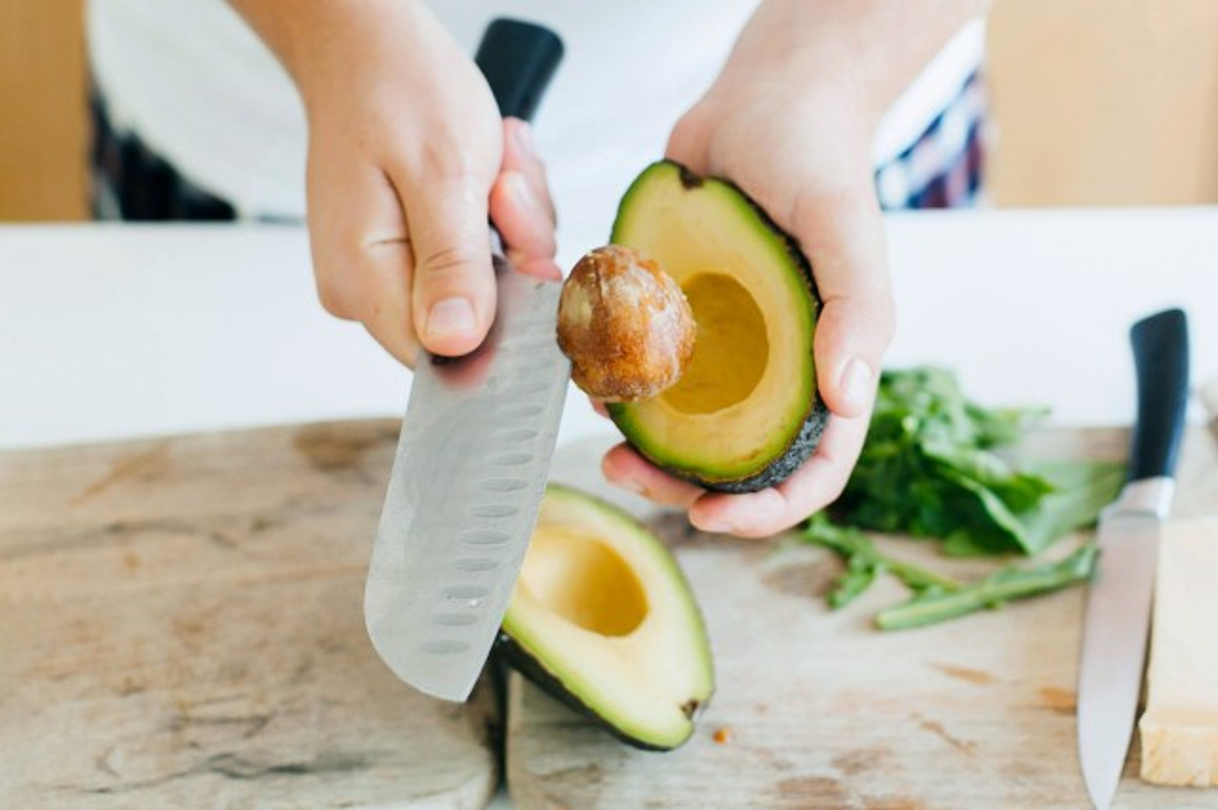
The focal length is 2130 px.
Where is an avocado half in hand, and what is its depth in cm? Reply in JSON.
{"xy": [733, 341], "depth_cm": 79.4}
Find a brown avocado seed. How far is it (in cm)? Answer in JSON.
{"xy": [623, 326], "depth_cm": 70.4}
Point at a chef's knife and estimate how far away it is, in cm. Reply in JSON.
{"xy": [472, 453], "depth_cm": 72.4}
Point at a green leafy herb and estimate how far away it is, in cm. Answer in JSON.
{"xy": [958, 501], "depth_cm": 89.4}
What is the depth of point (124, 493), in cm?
91.4
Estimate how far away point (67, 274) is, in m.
1.02
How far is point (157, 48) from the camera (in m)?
1.02
